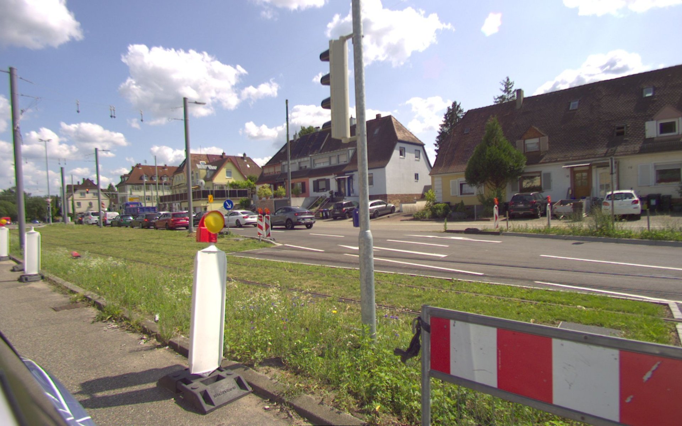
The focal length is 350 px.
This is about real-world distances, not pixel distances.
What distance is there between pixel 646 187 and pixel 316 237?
20.8 meters

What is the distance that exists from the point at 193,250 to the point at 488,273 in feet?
39.7

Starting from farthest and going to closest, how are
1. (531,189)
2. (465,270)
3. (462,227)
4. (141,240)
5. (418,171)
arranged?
(418,171)
(531,189)
(141,240)
(462,227)
(465,270)

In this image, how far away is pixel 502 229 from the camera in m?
17.4

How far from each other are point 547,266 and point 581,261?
37.3 inches

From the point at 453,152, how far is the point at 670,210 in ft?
49.7

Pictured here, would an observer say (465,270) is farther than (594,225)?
No

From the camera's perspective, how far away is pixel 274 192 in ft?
142

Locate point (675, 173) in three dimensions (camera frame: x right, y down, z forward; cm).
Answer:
(2341, -256, 2444)

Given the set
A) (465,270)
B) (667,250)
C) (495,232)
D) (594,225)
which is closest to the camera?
(465,270)

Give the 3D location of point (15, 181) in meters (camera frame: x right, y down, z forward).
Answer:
(-15.12, -1.37, 16.73)

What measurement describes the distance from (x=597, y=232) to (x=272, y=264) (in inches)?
459

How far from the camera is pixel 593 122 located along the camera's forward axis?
2512cm

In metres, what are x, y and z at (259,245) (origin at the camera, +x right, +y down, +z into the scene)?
(-3.38, 1.44, 15.69)

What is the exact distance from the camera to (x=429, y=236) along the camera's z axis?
629 inches

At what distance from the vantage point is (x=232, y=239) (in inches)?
717

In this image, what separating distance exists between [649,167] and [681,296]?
71.4 feet

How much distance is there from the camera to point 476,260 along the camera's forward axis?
9463 mm

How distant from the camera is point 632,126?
2333 cm

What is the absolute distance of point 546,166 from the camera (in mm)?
25558

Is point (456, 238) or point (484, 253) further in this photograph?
point (456, 238)

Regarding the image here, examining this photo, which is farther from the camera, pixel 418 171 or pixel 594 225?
pixel 418 171

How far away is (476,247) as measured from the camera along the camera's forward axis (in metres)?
11.3
